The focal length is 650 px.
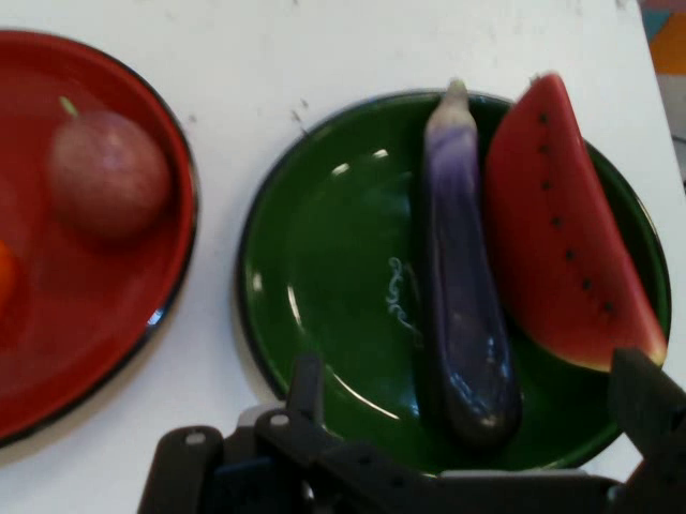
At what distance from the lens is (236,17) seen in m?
0.431

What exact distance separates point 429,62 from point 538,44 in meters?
0.077

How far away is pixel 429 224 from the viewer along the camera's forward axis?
34.7cm

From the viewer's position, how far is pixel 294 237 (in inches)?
14.01

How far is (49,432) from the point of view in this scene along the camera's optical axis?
1.068 feet

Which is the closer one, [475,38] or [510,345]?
[510,345]

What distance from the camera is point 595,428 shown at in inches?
12.47

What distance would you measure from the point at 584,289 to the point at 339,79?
0.686 feet

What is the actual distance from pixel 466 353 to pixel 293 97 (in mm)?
196

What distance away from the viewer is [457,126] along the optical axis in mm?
357

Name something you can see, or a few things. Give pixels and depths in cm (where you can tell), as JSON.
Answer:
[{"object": "watermelon slice", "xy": [557, 225], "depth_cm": 30.2}, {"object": "red plate", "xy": [64, 343], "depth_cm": 33.4}, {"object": "green plate", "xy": [322, 321], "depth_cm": 34.6}, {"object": "purple eggplant", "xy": [463, 310], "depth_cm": 32.7}, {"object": "round reddish fruit", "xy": [107, 177]}]

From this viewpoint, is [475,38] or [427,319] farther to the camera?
[475,38]

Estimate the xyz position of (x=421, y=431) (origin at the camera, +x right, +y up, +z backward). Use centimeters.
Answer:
(3.9, -8.8, -32.7)

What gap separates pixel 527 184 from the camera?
31.8 centimetres

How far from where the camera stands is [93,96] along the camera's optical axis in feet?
1.242

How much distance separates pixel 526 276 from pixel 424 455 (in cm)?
10.3

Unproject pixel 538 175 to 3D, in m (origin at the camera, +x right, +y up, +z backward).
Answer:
(0.093, 0.039, -0.310)
